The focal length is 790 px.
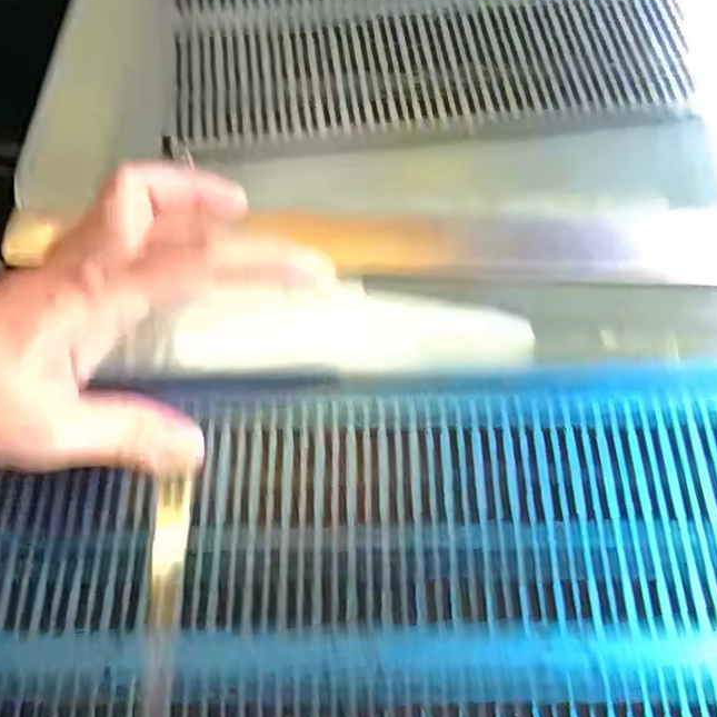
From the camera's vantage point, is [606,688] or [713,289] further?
[713,289]

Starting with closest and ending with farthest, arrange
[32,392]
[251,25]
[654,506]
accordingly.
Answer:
[32,392] < [654,506] < [251,25]

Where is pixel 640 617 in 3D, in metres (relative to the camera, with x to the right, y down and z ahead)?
(0.093, 0.084, 0.263)

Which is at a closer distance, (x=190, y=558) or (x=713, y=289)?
(x=190, y=558)

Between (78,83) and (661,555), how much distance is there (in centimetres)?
50.9

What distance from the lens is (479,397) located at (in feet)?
0.971

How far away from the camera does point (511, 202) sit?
0.339m

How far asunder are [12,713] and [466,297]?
0.217 metres

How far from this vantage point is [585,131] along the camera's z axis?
0.359 m

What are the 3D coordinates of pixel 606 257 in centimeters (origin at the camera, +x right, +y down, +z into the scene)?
(10.3, -4.3, 32.4)

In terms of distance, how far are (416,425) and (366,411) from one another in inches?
0.76

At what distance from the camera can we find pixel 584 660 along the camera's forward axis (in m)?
0.256

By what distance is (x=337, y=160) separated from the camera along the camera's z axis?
35.0 cm

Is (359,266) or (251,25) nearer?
(359,266)

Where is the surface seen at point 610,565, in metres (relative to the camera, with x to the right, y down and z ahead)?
(0.086, 0.069, 0.271)

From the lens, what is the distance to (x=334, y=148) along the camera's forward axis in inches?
13.99

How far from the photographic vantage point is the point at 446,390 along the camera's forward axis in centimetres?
29.8

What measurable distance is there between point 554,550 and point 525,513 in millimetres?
16

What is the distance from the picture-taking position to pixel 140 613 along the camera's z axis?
0.861 feet

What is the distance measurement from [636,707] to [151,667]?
152 millimetres

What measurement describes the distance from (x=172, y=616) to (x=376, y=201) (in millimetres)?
184

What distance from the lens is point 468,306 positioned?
1.072 feet

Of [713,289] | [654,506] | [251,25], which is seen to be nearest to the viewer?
[654,506]
